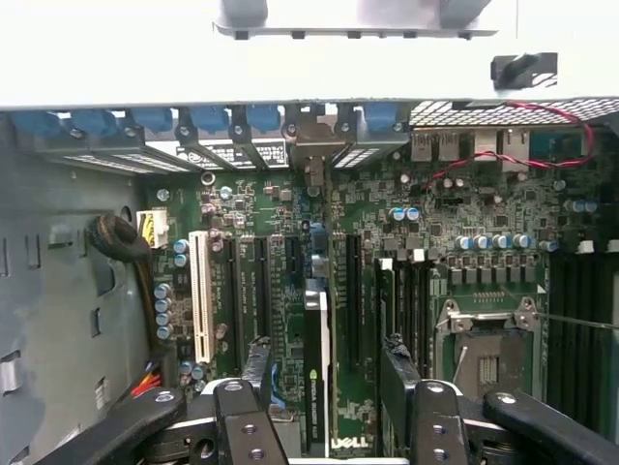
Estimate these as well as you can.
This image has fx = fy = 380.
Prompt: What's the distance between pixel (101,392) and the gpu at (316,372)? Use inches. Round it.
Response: 5 inches

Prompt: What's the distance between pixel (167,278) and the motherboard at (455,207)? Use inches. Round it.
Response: 8 inches

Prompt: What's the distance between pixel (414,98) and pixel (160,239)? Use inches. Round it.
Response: 7 inches

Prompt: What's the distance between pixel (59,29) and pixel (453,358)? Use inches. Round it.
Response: 11 inches

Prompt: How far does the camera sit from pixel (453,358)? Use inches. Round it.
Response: 11 inches

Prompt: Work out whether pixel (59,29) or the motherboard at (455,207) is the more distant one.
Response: the motherboard at (455,207)

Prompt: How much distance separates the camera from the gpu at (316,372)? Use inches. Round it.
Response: 8 inches

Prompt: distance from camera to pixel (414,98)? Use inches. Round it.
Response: 4 inches

